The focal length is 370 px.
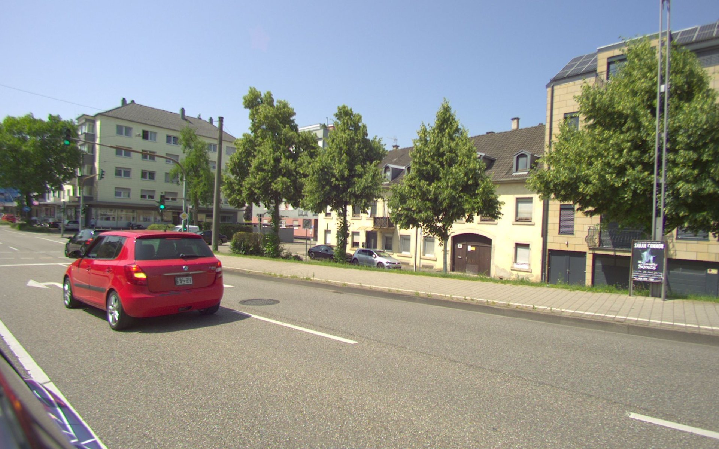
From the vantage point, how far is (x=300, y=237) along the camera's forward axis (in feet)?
236

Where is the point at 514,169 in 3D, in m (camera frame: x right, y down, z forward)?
(10.62, -3.47, 24.74)

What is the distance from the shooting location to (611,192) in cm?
1042

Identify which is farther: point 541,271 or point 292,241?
point 292,241

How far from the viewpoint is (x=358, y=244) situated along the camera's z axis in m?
35.1

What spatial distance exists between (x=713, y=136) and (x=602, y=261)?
45.7ft

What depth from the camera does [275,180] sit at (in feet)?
80.1

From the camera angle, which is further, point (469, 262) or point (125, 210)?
point (125, 210)

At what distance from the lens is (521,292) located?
29.9 feet

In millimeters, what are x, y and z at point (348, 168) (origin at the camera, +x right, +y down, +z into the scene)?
(-318, -2873, 20248)

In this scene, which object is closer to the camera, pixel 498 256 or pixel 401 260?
pixel 498 256

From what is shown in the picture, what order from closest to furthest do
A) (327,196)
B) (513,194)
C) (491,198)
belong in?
(491,198)
(327,196)
(513,194)

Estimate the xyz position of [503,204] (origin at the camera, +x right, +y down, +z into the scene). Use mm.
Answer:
(5752, -710, 14368)

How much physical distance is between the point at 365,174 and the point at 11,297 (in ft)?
53.7

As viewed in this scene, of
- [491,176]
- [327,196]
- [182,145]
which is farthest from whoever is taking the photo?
[182,145]

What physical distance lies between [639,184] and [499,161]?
1787cm

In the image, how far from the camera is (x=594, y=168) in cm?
1050

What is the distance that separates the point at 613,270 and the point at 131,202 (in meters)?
57.0

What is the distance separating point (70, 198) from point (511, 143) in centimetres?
6590

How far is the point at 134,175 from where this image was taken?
5377cm

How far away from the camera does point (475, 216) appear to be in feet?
47.6

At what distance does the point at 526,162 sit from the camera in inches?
1011

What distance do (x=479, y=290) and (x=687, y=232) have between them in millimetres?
6495
